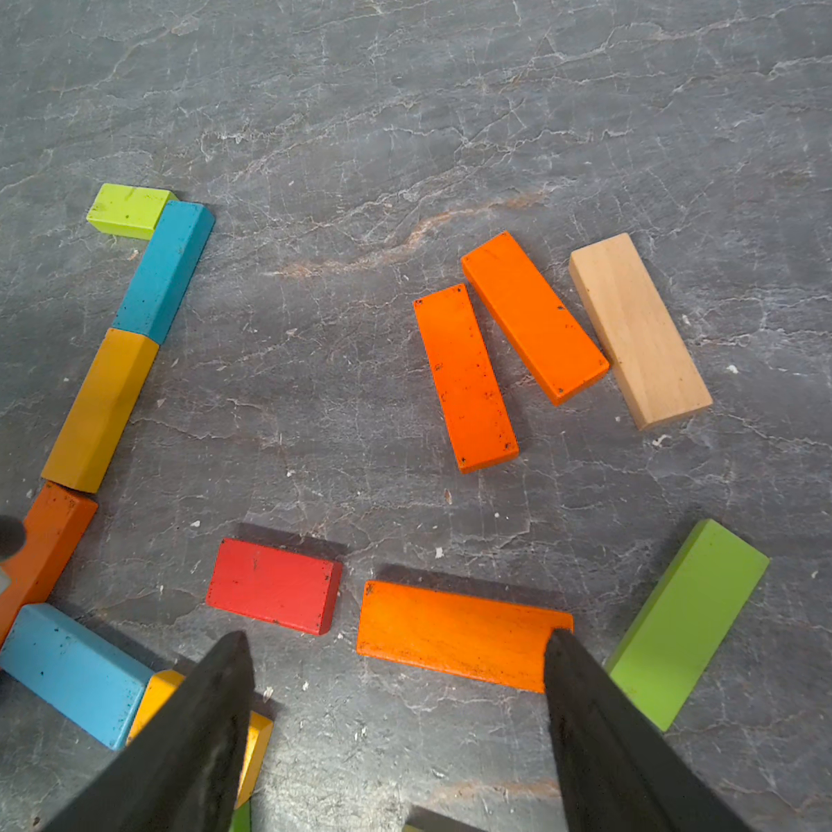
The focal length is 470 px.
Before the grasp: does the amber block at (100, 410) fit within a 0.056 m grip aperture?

Yes

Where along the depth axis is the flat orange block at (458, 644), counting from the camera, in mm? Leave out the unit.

197

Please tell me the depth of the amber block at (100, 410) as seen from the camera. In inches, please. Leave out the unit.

10.8

